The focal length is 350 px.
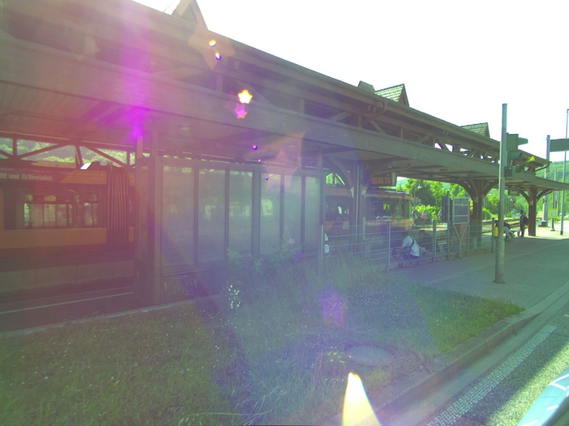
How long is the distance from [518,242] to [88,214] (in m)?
19.6

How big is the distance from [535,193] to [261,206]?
81.4 feet

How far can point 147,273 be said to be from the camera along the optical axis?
37.9ft

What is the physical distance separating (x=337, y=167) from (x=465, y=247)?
5354mm

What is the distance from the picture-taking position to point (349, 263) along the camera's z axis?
735 centimetres

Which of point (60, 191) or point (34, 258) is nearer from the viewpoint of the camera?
point (34, 258)

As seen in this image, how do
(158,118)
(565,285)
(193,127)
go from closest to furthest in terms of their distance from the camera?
1. (158,118)
2. (193,127)
3. (565,285)

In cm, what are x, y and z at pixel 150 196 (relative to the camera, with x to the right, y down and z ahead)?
(-204, -25, 533)

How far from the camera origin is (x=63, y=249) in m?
12.2

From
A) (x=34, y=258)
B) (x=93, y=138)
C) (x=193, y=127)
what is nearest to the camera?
(x=193, y=127)

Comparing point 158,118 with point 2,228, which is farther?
point 2,228

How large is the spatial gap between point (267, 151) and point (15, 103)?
541cm

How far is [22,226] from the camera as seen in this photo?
11377 mm

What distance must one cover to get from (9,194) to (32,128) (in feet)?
20.9

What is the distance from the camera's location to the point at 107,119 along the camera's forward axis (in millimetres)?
5539

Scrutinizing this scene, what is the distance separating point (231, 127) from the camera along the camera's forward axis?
618 centimetres

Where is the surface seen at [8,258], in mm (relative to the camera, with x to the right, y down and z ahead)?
(-8313, 1329, 10481)

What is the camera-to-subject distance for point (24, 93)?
172 inches

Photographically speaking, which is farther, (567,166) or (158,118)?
(567,166)

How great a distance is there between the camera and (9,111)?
5082 mm

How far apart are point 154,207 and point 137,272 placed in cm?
708

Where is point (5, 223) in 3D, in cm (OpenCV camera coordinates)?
(-887, 33, 1108)

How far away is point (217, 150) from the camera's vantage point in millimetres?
9053
